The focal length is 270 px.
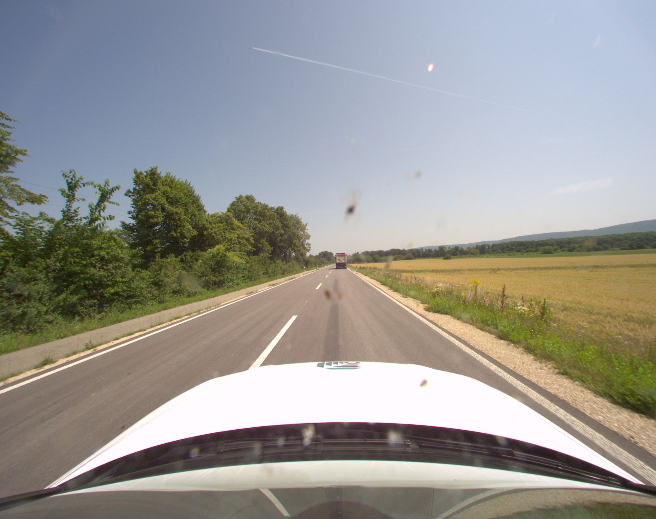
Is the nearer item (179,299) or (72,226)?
(72,226)

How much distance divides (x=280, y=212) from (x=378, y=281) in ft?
120

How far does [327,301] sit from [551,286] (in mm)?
14529

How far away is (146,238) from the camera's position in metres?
21.8

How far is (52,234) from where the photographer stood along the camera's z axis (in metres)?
9.31

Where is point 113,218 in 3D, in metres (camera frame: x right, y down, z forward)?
(-7.54, -1.42, 9.55)

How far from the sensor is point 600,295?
37.6 feet

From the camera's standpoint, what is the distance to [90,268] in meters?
9.57

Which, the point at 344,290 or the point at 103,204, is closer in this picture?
the point at 103,204

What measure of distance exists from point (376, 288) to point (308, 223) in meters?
64.5

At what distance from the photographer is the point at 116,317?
396 inches

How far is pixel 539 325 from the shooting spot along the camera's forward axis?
5664 millimetres

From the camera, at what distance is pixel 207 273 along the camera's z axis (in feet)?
65.4

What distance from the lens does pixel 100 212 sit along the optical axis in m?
9.40

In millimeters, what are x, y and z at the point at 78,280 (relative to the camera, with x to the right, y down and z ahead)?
(-8937, 748, 9761)

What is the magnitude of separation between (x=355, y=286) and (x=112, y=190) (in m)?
12.4

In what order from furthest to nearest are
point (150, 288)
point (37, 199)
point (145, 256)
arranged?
1. point (145, 256)
2. point (150, 288)
3. point (37, 199)

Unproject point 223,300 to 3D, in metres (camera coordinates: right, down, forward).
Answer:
(-5.79, 2.22, 14.87)

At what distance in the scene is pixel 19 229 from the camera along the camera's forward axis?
28.9 feet

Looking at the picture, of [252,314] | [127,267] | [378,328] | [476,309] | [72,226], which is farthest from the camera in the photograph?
[127,267]

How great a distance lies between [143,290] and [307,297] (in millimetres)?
7537

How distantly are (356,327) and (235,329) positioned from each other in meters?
2.94

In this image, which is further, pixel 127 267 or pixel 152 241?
pixel 152 241
